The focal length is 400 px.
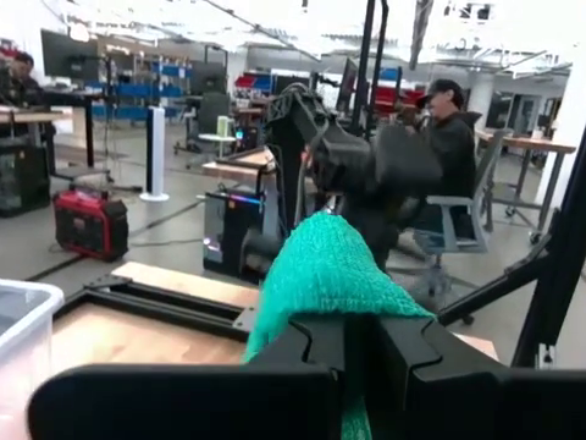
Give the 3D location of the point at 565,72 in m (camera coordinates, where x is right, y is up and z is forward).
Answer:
(2.864, 1.543, 3.996)

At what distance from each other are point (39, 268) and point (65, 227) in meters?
0.319

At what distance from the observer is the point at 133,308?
69.3 centimetres

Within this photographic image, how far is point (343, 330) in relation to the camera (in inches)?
2.82

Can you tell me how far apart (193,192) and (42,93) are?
5.206 ft

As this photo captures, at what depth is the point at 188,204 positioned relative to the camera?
12.587 feet

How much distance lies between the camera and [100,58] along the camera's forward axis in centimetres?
389.4

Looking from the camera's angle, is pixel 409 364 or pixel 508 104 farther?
pixel 508 104

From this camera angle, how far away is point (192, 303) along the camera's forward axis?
0.716 metres

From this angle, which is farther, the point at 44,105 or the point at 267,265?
the point at 44,105

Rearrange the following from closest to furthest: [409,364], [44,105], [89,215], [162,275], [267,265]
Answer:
[409,364] < [267,265] < [162,275] < [89,215] < [44,105]

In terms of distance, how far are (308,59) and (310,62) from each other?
0.047 meters

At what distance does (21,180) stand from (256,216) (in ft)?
7.420

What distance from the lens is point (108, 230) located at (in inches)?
100.00

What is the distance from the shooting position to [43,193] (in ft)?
11.558

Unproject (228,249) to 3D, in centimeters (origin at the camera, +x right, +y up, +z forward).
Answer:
(-40.1, -19.0, 251.7)

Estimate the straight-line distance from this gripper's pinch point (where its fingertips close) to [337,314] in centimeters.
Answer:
3.2

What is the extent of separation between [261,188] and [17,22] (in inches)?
130.81

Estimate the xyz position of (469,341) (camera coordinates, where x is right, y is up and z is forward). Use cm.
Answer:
(31.7, -21.8, 69.1)

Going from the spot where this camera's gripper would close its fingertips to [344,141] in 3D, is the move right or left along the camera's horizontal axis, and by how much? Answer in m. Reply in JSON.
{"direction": "right", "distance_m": 0.044}

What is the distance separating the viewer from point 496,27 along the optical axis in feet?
12.943

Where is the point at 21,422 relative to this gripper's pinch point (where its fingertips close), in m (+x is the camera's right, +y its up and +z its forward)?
(-0.309, -0.199, 0.327)

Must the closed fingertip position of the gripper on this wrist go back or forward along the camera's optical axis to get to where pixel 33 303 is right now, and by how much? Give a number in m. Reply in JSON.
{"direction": "forward", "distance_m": 0.353}

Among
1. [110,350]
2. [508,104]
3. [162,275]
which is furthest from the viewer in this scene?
[508,104]

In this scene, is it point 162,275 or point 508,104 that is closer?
point 162,275

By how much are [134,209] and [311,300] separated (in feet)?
12.338

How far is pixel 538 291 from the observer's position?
499 mm
